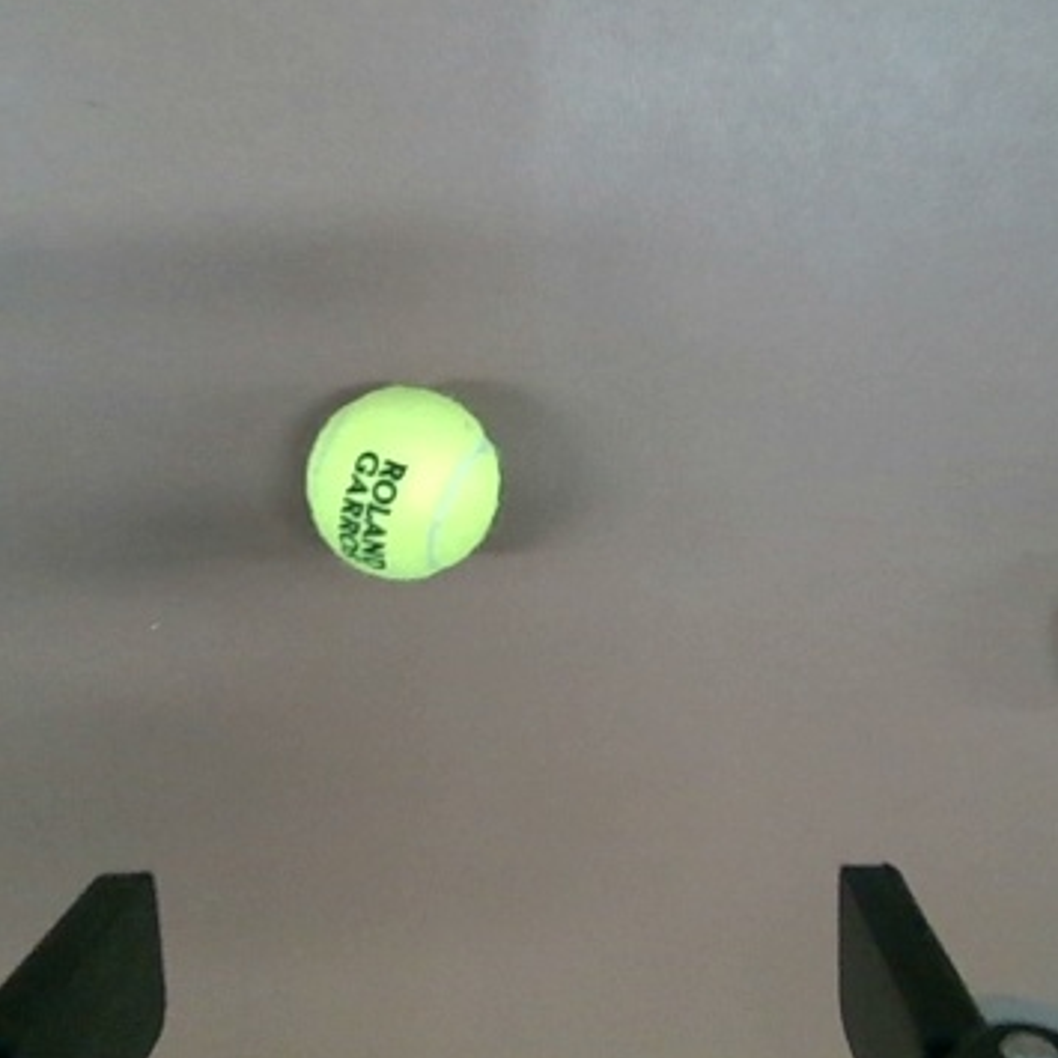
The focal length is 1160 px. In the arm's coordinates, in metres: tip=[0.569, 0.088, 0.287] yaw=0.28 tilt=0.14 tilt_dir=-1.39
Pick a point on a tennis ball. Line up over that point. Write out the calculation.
Tennis ball: pixel (400, 478)
Going straight down, the gripper lands at: (550, 434)
Error right in the image ≈ -0.048 m
Error up in the image ≈ -0.001 m
Image right, in the arm's axes = (cos(yaw), sin(yaw)) = (cos(0.28), sin(0.28)) = (0.961, 0.276)
Image up, in the arm's axes = (-sin(yaw), cos(yaw)) = (-0.276, 0.961)
Move = error right * image right + error up * image up = -0.048 * (0.961, 0.276) + (-0.001) * (-0.276, 0.961) = (-0.046, -0.014) m
Target = tip + move = (0.569, 0.088) + (-0.046, -0.014) = (0.523, 0.074) m
Distance to move = sqrt((-0.046)^2 + (-0.014)^2) = 0.048 m
Lined up already (within 0.02 m)? 0.048 >= 0.02, so no
